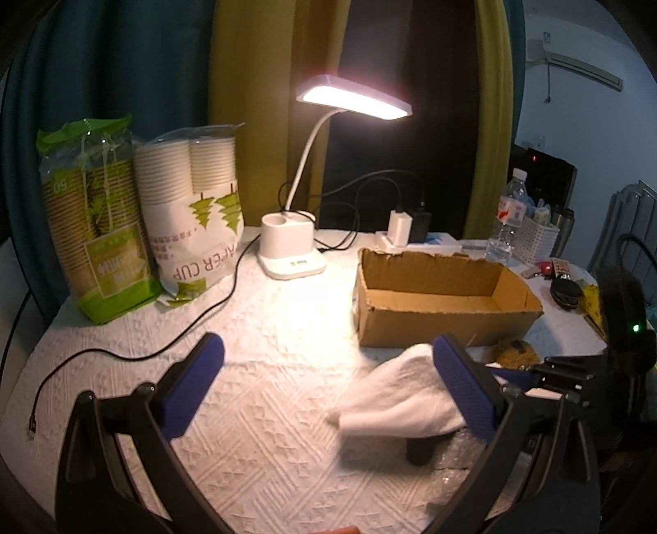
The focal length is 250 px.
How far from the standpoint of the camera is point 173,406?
63 millimetres

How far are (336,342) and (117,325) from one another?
0.293 m

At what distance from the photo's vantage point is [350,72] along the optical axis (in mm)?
674

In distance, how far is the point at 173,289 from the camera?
0.303 metres

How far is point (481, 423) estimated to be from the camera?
0.060 metres

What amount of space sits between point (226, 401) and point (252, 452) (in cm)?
5.8

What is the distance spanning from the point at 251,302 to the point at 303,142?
40.8 cm

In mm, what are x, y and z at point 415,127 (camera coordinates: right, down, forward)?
(355, -549, 852)

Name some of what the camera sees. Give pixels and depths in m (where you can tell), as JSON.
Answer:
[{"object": "towel", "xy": [398, 394], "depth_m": 0.179}, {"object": "lit desk lamp", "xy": [291, 250], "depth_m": 0.414}, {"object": "water bottle", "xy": [507, 217]}, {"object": "box", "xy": [439, 296], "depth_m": 0.372}, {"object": "white basket", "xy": [534, 238], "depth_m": 0.469}]

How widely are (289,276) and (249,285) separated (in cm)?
6.3

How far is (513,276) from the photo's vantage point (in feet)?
1.064

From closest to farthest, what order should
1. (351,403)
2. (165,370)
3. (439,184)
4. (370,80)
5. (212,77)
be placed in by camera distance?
(351,403) < (165,370) < (212,77) < (370,80) < (439,184)

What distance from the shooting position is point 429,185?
3.287ft

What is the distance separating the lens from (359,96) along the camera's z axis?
0.215m

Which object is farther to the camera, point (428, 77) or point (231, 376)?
point (428, 77)

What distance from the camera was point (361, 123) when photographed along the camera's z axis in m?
0.785

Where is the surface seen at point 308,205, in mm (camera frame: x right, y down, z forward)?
(-44, -154, 631)

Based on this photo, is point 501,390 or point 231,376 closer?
point 501,390
